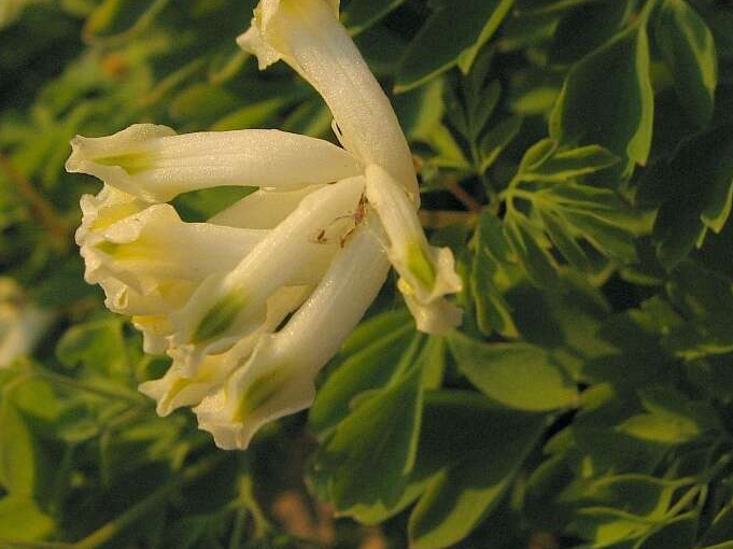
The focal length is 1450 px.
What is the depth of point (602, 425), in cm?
8.5
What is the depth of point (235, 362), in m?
0.074
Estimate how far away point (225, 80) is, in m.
0.103
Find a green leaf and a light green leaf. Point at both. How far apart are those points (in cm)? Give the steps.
Green leaf: pixel (374, 444), depth ≈ 8.5 cm
Light green leaf: pixel (467, 464), depth ≈ 8.9 cm
Gap in the image plane ≈ 0.6 cm
Depth gap = 8.9 − 8.5 = 0.4 cm
Distance = √(gap in the image plane² + depth gap²) = √(0.6² + 0.4²) = 0.7 cm
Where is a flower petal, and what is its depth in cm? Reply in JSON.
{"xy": [207, 160], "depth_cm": 7.6}
